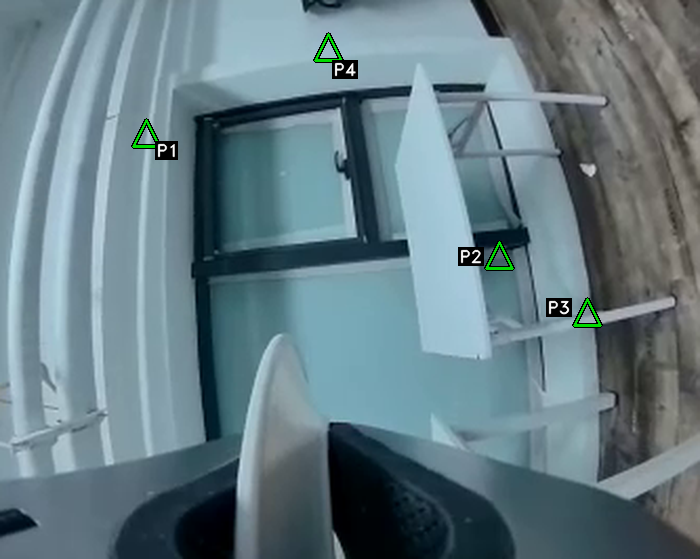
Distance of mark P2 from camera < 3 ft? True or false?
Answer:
False.
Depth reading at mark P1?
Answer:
4.2 ft or so.
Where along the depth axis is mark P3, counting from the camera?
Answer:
About 3.8 ft.
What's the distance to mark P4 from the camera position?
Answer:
I'd say 4.2 ft.
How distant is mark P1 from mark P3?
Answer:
Estimated: 7.0 ft.
